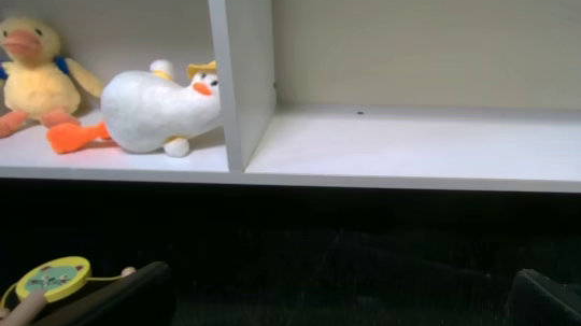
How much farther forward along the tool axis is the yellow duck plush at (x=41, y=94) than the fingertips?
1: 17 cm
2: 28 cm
2
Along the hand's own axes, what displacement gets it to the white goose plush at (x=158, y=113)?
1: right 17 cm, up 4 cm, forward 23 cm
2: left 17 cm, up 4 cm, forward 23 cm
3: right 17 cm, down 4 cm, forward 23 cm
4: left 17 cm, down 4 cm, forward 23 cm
4
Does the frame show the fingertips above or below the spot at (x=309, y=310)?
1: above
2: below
1
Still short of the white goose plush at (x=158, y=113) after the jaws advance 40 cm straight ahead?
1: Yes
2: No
2
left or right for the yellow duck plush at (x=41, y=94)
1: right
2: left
2
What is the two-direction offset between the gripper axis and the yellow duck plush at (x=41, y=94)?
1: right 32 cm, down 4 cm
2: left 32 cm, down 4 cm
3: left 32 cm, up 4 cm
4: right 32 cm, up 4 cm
2
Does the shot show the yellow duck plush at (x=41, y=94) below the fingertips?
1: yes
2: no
2
